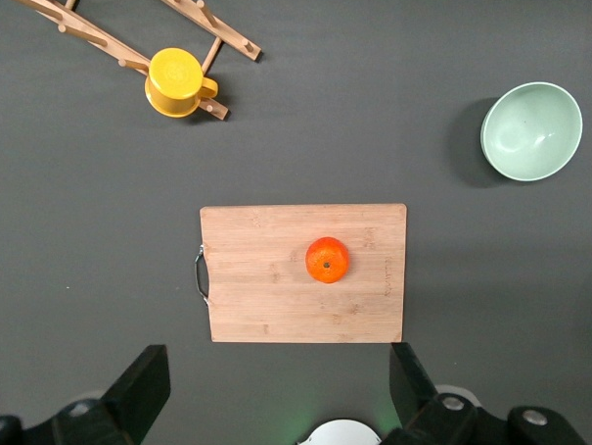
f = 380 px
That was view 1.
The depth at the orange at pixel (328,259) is 559 millimeters.
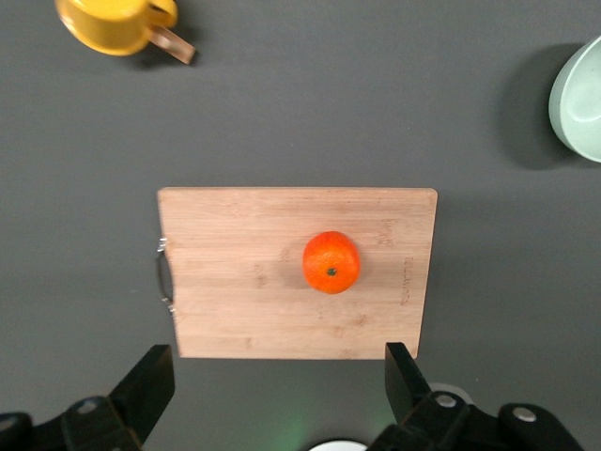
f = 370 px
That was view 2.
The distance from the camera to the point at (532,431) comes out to 90 millimeters.
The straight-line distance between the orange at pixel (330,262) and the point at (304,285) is 84 millimeters.
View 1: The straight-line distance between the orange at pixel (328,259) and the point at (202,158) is 258 millimeters.
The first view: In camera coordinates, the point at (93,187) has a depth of 633 millimeters.
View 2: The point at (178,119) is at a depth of 415 millimeters.
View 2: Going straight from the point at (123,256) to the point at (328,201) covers 274 millimeters.
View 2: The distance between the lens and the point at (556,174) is 432 millimeters.
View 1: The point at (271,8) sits 560 millimeters from the camera.
